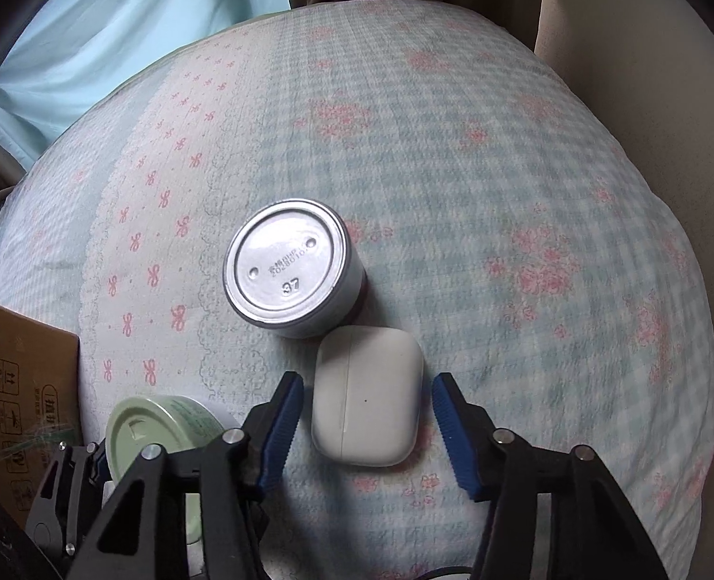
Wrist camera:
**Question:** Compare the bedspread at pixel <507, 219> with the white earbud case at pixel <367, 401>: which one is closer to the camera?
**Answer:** white earbud case

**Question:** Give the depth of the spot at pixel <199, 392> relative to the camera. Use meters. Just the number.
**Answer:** 0.127

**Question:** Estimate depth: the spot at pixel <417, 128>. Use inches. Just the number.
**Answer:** 6.5

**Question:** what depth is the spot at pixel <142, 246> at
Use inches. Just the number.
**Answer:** 6.4

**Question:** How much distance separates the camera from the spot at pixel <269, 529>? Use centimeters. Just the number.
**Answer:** 10.1

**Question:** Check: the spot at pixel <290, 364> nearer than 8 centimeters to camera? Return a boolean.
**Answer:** False

